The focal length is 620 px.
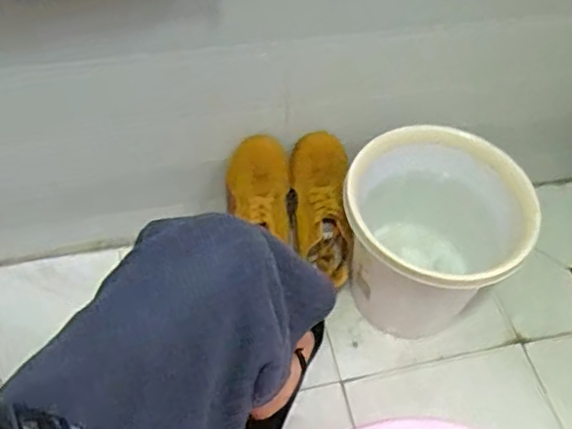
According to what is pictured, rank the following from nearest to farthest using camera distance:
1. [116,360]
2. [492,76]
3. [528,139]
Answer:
[116,360] → [492,76] → [528,139]

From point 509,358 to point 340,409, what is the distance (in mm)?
274

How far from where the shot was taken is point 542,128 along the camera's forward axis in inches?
40.66

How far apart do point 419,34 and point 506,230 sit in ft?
0.992

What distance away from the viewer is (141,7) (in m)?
0.663

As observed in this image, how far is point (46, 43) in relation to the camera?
26.89 inches

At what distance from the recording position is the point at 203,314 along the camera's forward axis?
1.516ft

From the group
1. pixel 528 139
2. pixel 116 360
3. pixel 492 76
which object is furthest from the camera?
pixel 528 139

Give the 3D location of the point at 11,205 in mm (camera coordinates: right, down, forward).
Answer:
(-382, -13, 888)

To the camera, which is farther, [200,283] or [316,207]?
[316,207]

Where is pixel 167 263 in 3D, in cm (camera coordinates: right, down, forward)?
(-8.9, 3.7, 47.5)

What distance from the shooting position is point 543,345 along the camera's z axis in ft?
3.144

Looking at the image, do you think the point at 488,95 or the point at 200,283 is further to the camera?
the point at 488,95

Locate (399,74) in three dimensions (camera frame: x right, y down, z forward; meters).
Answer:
(0.163, -0.202, 0.889)

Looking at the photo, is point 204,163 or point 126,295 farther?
point 204,163

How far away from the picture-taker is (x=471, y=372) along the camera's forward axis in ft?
3.081

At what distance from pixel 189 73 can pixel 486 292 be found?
0.563m

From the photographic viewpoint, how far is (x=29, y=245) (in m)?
0.967

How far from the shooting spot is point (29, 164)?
0.844m

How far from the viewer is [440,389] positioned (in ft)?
3.005

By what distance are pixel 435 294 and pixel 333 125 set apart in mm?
292

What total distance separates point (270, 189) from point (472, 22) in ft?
1.175

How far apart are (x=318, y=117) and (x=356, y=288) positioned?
25.8 cm
